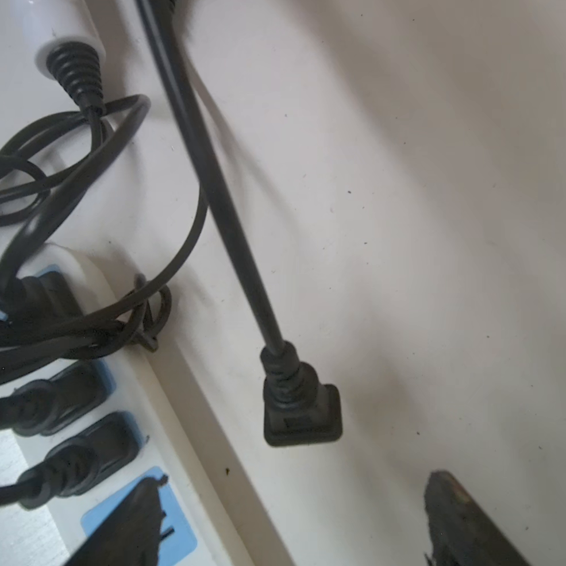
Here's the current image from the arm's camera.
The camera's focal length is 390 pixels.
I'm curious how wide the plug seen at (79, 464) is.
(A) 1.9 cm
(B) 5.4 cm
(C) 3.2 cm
(A) 1.9 cm
